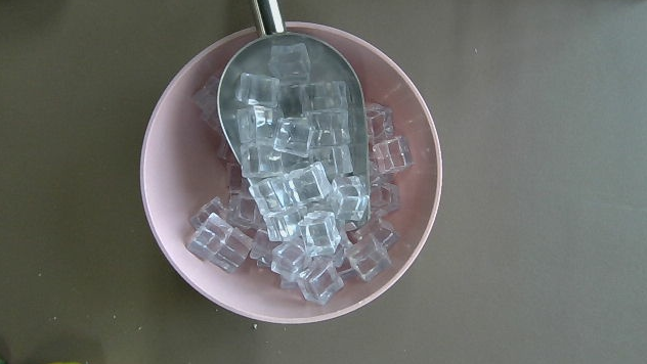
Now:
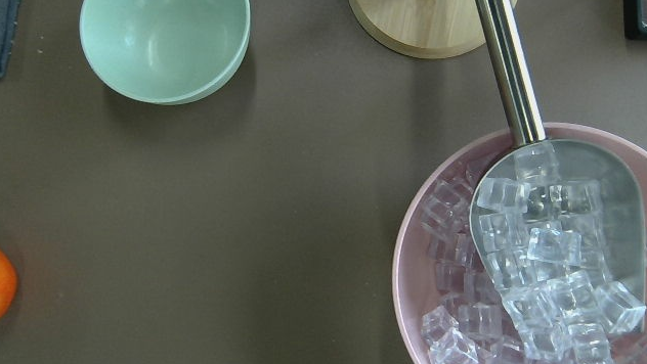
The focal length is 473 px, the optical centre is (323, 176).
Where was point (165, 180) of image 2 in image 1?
out of view
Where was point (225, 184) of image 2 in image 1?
[38, 77]
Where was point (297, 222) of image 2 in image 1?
[106, 118]
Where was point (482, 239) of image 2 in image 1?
[238, 131]
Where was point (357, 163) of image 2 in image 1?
[169, 64]
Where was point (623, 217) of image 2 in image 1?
[360, 115]
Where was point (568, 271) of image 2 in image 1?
[310, 163]
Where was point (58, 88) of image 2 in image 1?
out of view
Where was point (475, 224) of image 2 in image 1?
[229, 115]
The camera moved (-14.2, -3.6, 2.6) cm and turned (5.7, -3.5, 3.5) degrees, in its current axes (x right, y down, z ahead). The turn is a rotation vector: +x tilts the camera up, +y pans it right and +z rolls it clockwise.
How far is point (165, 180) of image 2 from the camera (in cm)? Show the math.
Same point in image 1: out of view, so can't triangulate
Depth by eye ≈ 40.8 cm
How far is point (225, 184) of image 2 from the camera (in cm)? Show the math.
Same point in image 1: (38, 77)
Lens distortion: small
Corrected for the turn = (38, 77) rotated by (-5.7, 3.5, -3.5) degrees = (76, 144)
Parallax in x = 76 − 225 = -149 px
Pixels from centre = 76 − 323 = -247 px
Depth = (focal length × move right − pixels from centre × move ahead) ÷ parallax = (473 × (-14.2) − (-247) × 2.6) ÷ (-149) = (-6716.6 − (-642.2)) ÷ (-149) = -6074.4 ÷ (-149) = 40.8 cm
